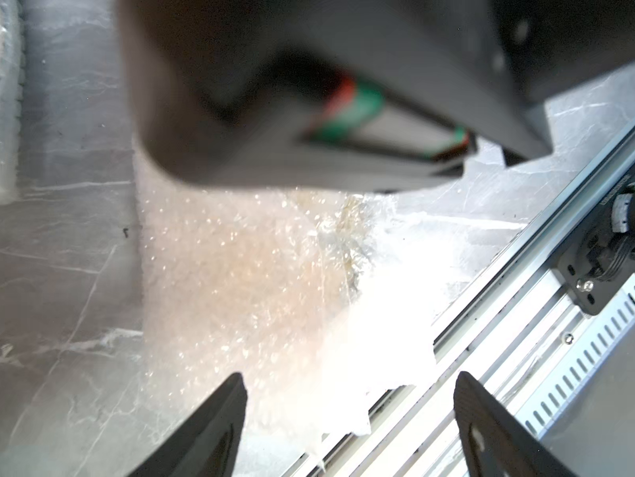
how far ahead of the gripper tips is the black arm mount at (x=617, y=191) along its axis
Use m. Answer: approximately 0.191 metres
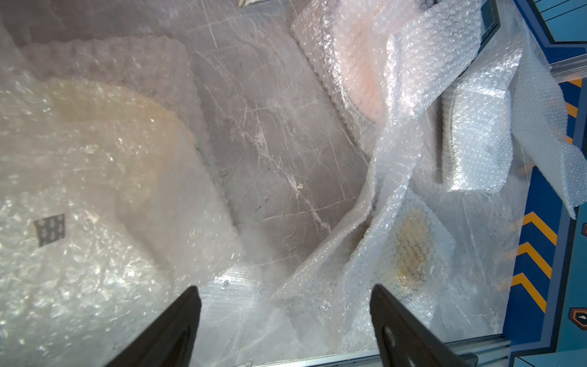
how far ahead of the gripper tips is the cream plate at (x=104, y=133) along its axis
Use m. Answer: approximately 0.056 metres
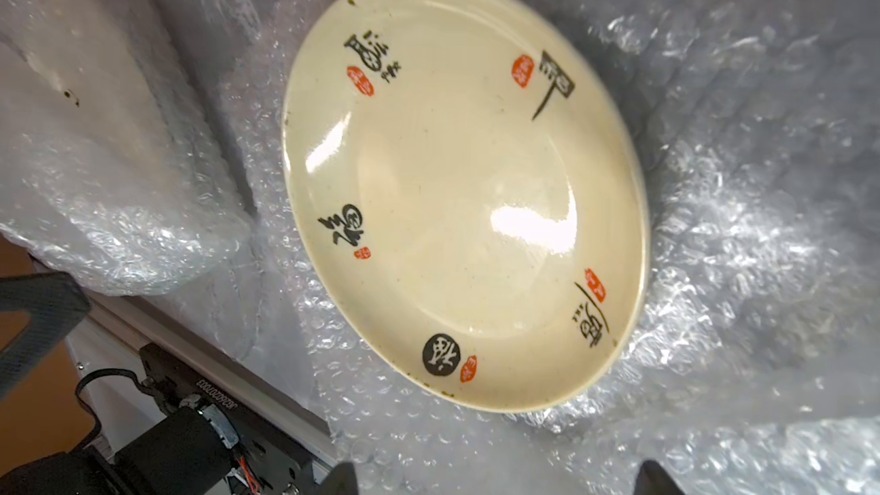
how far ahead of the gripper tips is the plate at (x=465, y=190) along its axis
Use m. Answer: approximately 0.102 metres
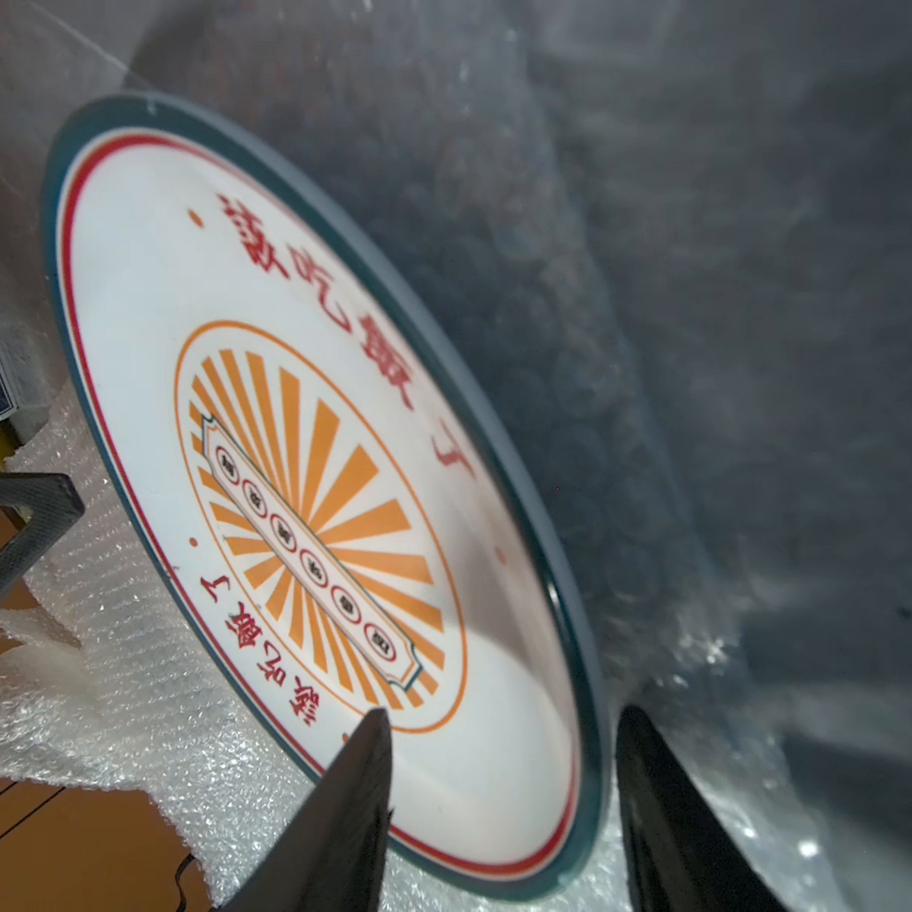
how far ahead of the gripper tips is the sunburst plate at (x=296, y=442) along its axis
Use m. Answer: approximately 0.047 metres
